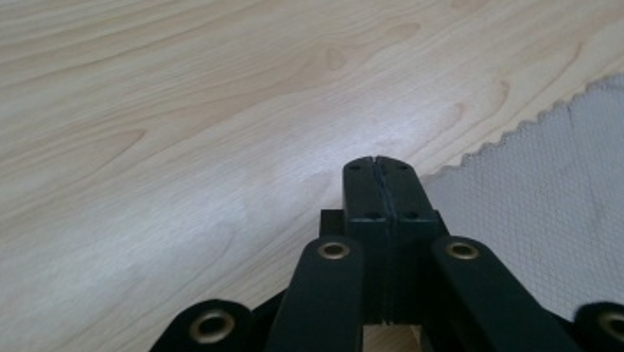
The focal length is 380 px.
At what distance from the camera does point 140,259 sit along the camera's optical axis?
167 mm

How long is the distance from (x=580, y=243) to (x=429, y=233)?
143mm

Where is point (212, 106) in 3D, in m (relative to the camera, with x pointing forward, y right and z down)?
(0.196, -0.050, -0.035)

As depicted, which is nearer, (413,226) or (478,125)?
(413,226)

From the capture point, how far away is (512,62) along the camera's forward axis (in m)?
0.216

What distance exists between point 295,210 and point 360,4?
0.135 m

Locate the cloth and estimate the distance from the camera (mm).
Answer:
[580, 212], 182 mm

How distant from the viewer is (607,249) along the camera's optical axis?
17.5cm

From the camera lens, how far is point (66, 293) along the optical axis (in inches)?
6.33

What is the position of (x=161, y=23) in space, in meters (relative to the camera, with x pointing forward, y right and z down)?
(0.215, -0.083, -0.084)

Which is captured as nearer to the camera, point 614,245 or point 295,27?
point 614,245

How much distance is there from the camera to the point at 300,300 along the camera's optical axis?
2.41 inches

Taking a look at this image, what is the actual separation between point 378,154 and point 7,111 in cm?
17.9

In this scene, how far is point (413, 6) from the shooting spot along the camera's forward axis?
229 mm

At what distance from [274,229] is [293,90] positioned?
75 mm

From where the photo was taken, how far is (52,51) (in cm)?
20.4

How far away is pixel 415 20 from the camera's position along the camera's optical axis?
0.225 meters

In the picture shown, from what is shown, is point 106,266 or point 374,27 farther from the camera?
point 374,27
